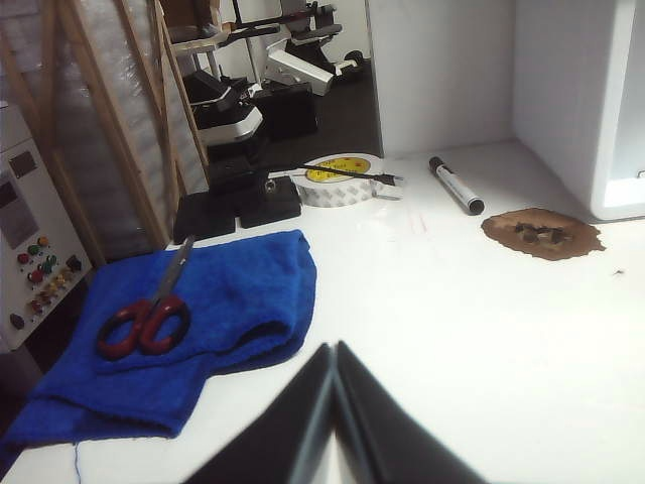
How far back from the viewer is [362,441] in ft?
0.22

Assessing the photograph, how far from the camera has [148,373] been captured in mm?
341

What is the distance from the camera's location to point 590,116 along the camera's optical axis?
0.41 metres

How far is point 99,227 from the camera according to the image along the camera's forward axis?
76.87 inches

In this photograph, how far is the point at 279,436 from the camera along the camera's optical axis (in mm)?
70

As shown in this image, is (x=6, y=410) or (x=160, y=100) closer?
(x=6, y=410)

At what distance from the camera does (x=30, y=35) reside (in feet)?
5.06

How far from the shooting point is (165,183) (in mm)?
2053

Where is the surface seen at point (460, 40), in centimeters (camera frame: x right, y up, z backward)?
(16.6, 26.2, -59.4)

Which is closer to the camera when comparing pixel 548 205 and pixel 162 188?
pixel 548 205

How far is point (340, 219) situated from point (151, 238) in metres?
1.65

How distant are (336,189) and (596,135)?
27.6cm

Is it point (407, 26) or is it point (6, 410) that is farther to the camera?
point (6, 410)

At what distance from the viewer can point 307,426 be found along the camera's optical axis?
7.6cm

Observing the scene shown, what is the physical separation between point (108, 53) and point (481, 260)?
1752mm

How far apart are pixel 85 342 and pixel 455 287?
0.31 m

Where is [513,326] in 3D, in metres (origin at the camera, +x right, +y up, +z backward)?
(0.134, -0.061, -0.338)

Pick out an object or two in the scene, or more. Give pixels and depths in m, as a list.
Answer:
- blue cloth [196, 325]: 0.369 m
